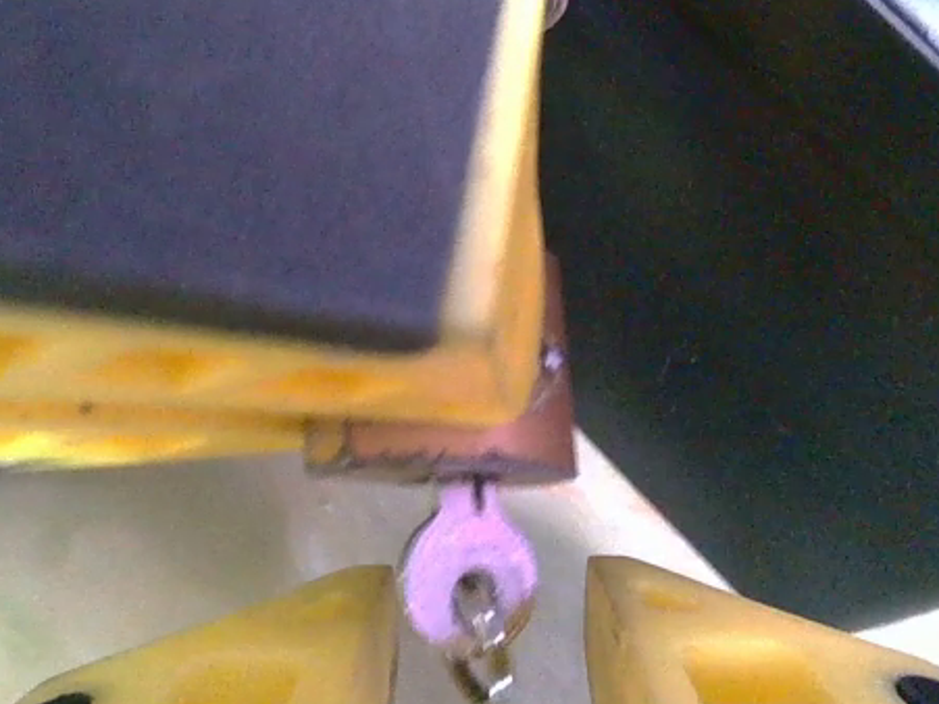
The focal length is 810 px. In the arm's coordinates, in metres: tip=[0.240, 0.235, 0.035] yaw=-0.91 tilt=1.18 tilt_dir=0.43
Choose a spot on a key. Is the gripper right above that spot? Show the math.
Key: at (467, 563)
Spot straight below the gripper: (491, 600)
Gap right in the image ≈ -0.009 m
Gap up in the image ≈ 0.000 m
Image right, in the arm's axes = (cos(yaw), sin(yaw)) = (cos(-0.91), sin(-0.91)) = (0.614, -0.790)
Image up, in the arm's axes = (-sin(yaw), cos(yaw)) = (0.790, 0.614)
Move = gap right × image right + gap up × image up = -0.009 × (0.614, -0.790) + 0.000 × (0.790, 0.614) = (-0.006, 0.007) m
Target = tip + move = (0.240, 0.235) + (-0.006, 0.007) = (0.234, 0.242) m
Length of the move = √((-0.006)² + 0.007²) = 0.009 m
Lined up (within 0.02 m)? 0.009 < 0.02, so yes
